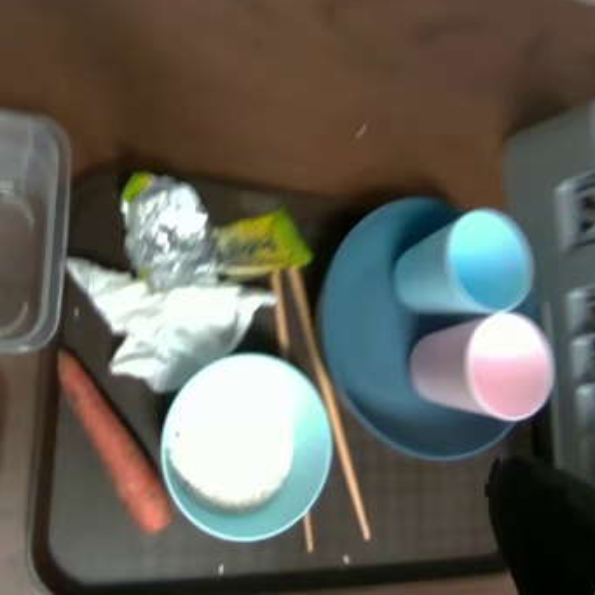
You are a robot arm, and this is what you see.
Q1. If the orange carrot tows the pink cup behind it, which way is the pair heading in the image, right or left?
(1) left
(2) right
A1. (1) left

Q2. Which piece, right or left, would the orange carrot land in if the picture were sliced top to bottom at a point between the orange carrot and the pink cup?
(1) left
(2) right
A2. (1) left

